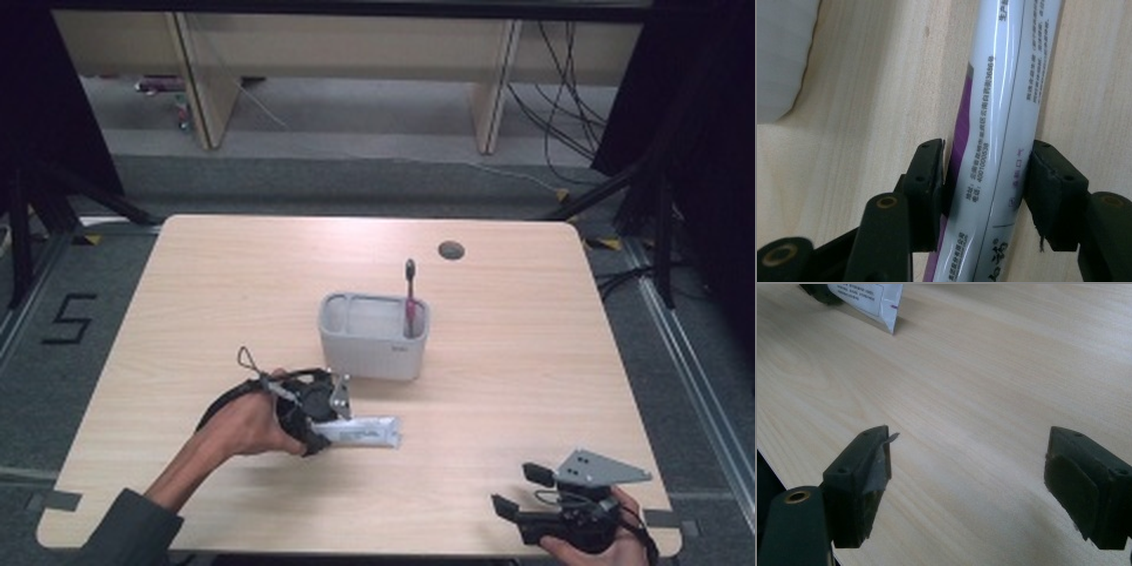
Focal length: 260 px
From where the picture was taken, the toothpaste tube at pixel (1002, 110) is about 9 centimetres away.
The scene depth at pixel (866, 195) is 13 centimetres.
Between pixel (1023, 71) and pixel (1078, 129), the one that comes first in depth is pixel (1023, 71).
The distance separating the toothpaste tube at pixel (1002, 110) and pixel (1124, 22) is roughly 7 centimetres.
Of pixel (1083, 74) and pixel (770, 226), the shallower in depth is pixel (1083, 74).
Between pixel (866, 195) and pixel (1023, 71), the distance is 9 centimetres.
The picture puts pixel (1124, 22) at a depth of 10 centimetres.
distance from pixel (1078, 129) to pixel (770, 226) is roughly 16 centimetres
